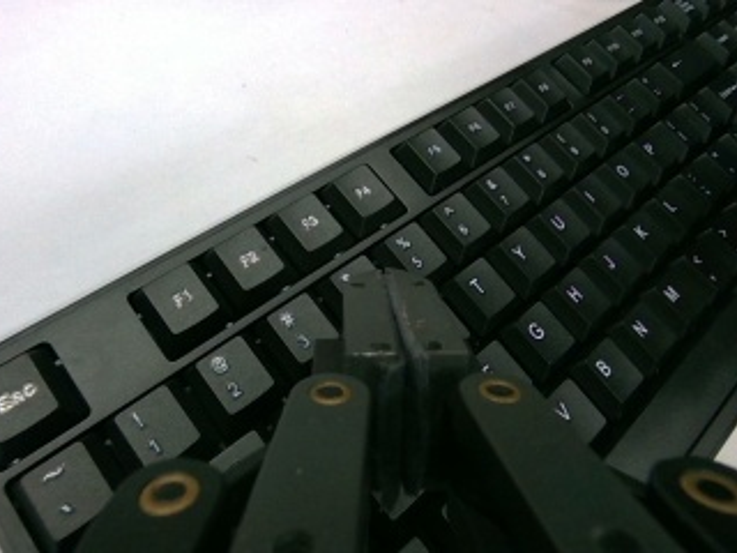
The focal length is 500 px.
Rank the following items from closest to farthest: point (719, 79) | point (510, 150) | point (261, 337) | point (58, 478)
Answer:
point (58, 478) → point (261, 337) → point (510, 150) → point (719, 79)

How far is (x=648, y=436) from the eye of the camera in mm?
132

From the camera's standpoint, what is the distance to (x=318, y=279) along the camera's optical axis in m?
0.13

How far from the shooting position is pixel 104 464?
0.10 m

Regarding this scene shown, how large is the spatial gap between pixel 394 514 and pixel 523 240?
8.5 centimetres

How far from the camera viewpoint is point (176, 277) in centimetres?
11.5

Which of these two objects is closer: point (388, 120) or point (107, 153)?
point (107, 153)

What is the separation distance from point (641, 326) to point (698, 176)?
0.07 metres

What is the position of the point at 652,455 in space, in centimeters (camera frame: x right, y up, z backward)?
(7.2, -4.5, -13.0)

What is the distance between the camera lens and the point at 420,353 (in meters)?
0.08

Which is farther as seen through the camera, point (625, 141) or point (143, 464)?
point (625, 141)

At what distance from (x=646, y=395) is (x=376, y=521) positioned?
0.09m

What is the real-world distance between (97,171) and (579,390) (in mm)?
150

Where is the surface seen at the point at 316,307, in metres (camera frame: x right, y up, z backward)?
(-0.013, -0.008, -0.121)

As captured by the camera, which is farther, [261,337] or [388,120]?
[388,120]

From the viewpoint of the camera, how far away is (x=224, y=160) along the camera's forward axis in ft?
0.53

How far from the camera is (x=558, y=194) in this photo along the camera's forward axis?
6.48 inches

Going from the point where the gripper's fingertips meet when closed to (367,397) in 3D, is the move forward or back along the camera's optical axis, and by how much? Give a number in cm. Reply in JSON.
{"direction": "back", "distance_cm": 4.5}

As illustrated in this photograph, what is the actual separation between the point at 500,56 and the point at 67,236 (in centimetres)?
18.5

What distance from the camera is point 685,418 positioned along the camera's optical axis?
5.43 inches

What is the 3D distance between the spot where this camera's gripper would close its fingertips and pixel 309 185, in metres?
0.05

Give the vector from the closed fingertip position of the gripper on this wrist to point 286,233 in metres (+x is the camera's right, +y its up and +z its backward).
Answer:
(-0.025, 0.019, -0.015)

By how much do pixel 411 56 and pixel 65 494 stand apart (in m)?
0.19

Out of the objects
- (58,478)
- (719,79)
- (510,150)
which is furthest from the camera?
(719,79)

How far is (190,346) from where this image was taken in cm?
11.3

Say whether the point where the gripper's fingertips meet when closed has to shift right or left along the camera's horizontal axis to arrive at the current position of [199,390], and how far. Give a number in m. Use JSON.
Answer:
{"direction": "left", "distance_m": 0.041}

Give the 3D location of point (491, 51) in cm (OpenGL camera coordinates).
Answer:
(5.3, 9.8, -22.0)
